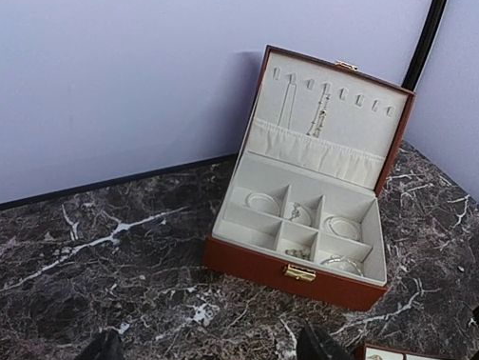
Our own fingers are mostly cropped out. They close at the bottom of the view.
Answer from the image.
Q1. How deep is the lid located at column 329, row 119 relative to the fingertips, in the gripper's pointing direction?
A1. About 389 mm

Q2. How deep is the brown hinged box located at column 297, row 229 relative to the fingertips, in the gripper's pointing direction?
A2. About 299 mm

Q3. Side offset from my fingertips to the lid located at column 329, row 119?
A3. 181 mm to the right

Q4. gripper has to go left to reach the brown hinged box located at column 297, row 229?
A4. No

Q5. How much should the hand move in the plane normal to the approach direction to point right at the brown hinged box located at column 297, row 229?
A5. 124 mm to the right, 157 mm down

